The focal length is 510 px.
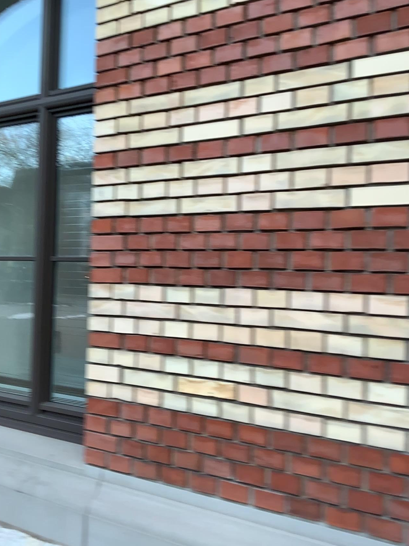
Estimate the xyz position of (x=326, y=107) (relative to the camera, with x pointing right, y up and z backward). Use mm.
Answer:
(415, 564, -1740)

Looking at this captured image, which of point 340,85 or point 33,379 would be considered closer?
point 340,85

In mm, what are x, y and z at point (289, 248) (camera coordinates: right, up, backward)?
(297, 86, -1792)

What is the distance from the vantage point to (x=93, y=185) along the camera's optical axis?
2197 millimetres

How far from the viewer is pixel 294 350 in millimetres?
1785

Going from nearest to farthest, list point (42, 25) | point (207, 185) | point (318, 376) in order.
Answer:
point (318, 376)
point (207, 185)
point (42, 25)

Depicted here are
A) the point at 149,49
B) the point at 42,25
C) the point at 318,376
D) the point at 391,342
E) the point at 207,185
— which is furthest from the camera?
the point at 42,25

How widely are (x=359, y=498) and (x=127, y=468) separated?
3.00 ft

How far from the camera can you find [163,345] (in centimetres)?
204

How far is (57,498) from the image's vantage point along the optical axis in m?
2.16

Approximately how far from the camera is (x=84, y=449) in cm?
223

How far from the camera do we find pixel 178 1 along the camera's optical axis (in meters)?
1.99

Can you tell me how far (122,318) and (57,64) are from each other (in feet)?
5.08

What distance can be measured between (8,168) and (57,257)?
1.81ft

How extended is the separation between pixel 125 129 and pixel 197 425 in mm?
1239

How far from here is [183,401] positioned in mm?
1985

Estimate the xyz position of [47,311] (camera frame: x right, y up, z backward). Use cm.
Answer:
(-82, -20, -266)

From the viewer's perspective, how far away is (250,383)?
1.86 metres

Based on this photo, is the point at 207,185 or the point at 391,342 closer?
the point at 391,342

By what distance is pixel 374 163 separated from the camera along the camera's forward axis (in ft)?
5.47

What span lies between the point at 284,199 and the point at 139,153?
2.19ft

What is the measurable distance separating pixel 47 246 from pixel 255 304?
1311 mm

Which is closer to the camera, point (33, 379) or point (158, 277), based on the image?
point (158, 277)
